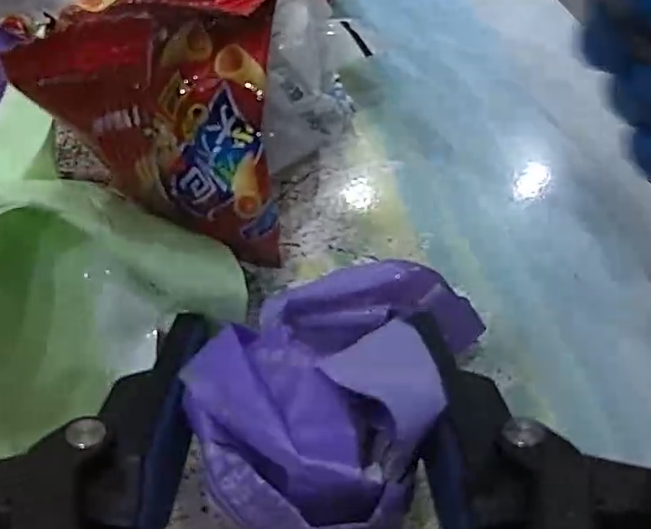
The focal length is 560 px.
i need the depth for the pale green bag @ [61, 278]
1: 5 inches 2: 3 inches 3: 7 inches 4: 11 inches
1
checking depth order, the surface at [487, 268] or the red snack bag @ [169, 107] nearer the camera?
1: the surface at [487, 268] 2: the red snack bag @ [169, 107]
2
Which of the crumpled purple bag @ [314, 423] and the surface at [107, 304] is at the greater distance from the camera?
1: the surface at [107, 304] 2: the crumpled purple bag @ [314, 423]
1
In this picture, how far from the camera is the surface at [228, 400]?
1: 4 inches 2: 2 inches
1
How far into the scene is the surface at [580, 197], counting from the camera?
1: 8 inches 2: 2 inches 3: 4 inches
1
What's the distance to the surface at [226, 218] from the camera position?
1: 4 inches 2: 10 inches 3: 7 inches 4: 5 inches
4
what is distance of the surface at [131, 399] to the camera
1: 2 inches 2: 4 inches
2
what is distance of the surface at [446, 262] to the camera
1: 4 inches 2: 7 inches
2
